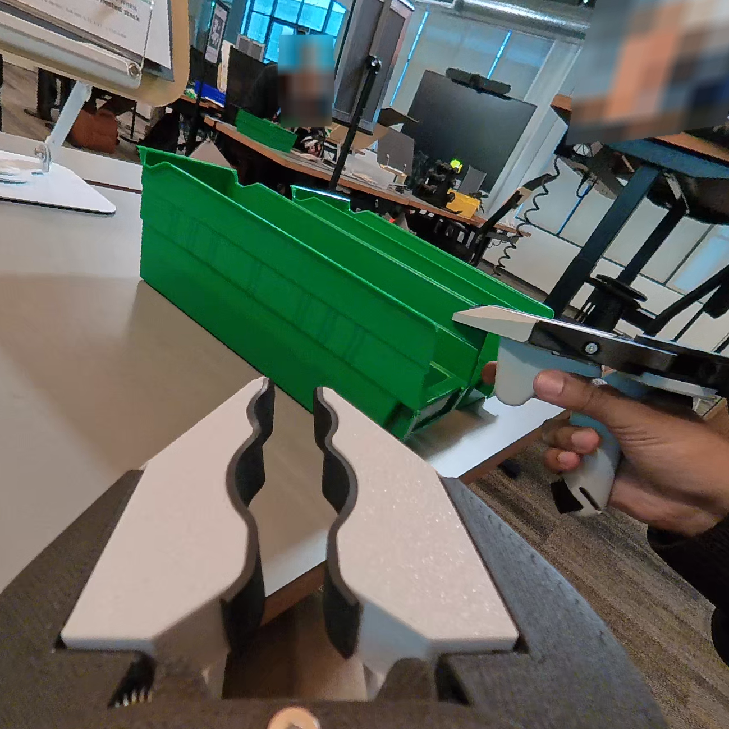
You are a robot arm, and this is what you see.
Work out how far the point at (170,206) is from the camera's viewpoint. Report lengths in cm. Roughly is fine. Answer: Close to 36 centimeters.
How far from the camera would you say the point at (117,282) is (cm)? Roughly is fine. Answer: Close to 37 centimeters.
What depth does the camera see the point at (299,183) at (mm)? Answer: The camera is 2791 millimeters from the point at (299,183).
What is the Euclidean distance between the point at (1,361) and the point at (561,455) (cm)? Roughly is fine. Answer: Looks like 35 centimeters.
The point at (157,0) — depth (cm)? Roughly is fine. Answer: I'd estimate 47 centimeters.
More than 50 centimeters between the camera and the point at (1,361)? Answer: no
